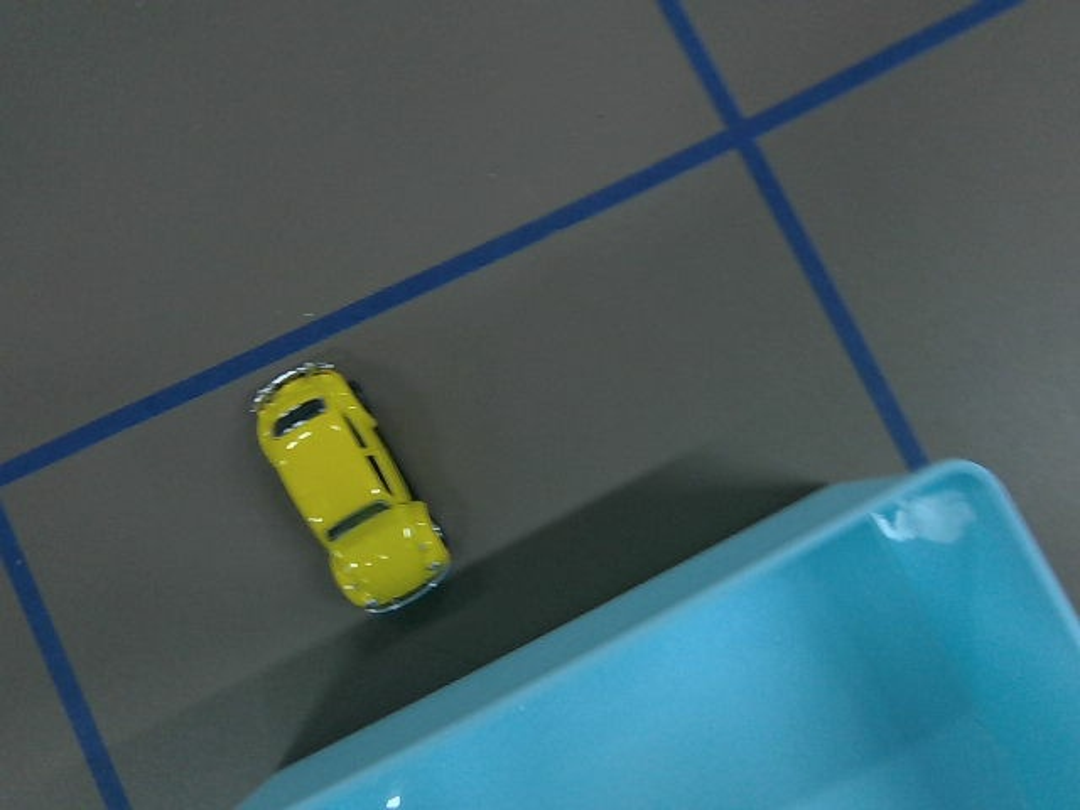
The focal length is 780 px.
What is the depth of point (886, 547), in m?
0.336
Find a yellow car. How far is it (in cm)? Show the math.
Pixel: (380, 539)
Opposite edges: (283, 373), (413, 600)
Size in the image = √((413 − 283)² + (600 − 373)²) = 262 px
Real size ≈ 11.2 cm
Distance from the camera = focal length × real size / size in the image = 780 × 11.2 / 262 = 33.3 cm
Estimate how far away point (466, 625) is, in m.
0.339
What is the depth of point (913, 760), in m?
0.330
